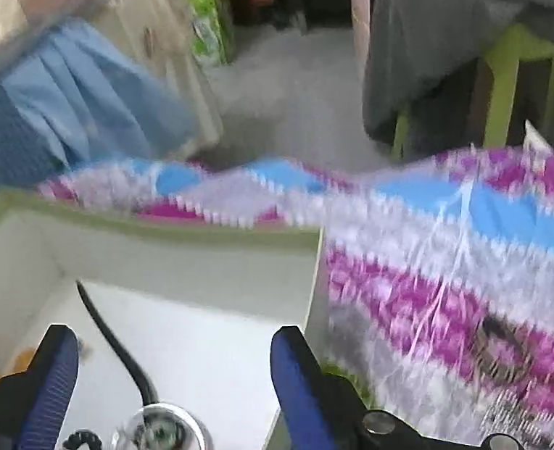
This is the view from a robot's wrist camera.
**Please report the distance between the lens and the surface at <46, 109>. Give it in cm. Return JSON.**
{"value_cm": 40.4}

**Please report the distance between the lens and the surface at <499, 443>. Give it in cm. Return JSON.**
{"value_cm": 7.6}

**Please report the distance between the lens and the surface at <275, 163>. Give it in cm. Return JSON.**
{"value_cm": 44.5}

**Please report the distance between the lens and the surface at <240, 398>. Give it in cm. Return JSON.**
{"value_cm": 27.5}

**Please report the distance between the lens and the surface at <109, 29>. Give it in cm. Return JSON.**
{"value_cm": 55.4}

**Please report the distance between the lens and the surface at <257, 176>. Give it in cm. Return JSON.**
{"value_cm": 40.8}

